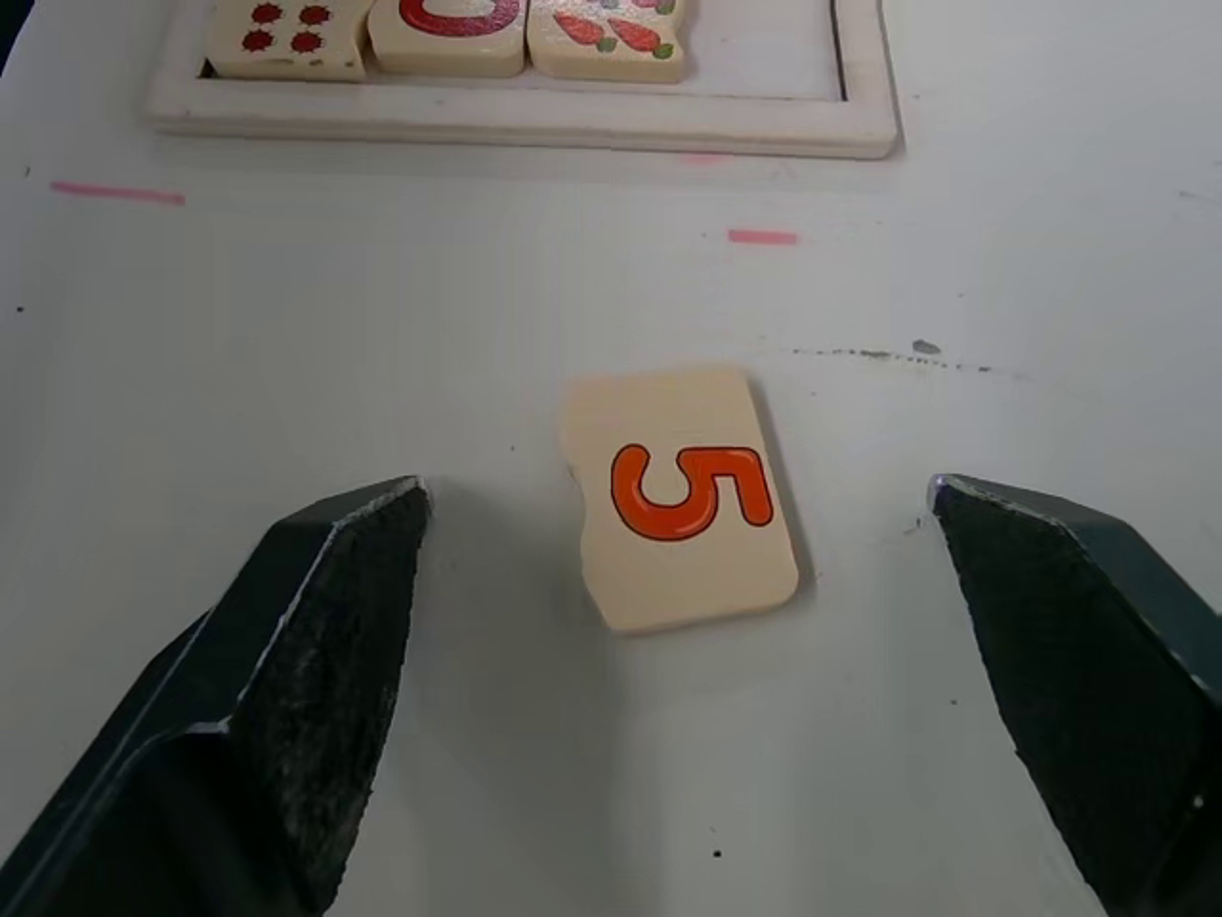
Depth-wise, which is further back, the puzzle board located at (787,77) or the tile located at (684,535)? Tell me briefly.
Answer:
The puzzle board is further away.
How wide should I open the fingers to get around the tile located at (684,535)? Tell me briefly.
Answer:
27 millimeters
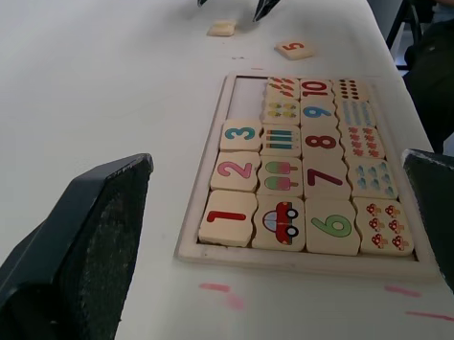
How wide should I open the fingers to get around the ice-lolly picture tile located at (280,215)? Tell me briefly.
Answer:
28 millimeters
